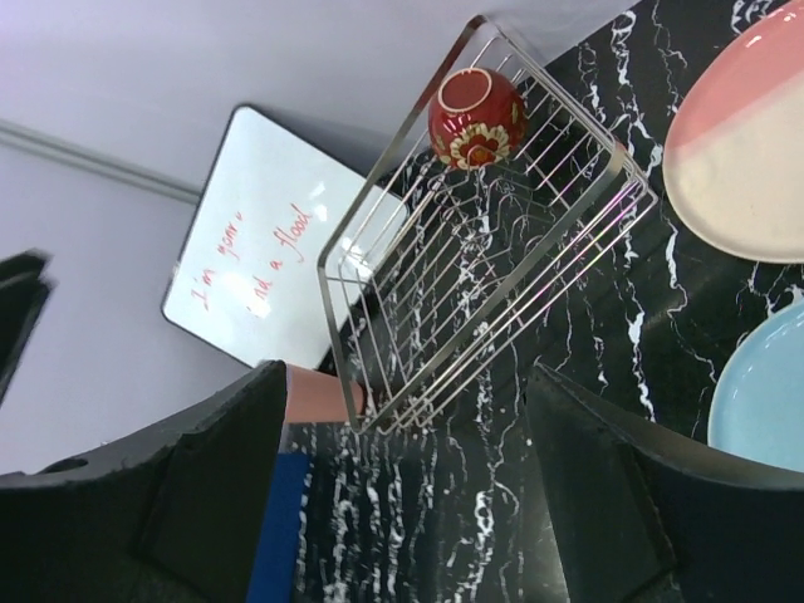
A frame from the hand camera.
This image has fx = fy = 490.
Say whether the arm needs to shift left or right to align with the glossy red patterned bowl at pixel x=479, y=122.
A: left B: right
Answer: B
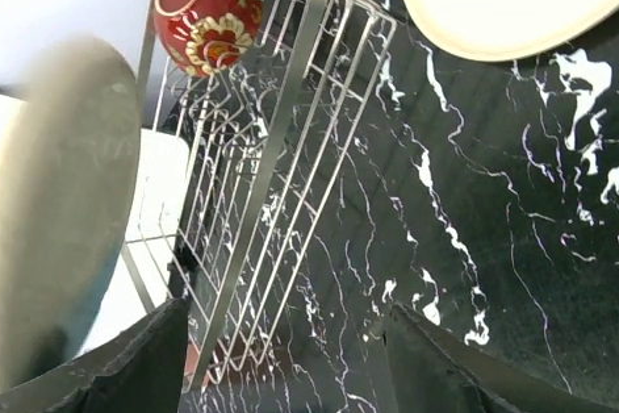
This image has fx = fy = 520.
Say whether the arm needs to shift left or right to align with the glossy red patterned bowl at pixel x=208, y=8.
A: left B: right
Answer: A
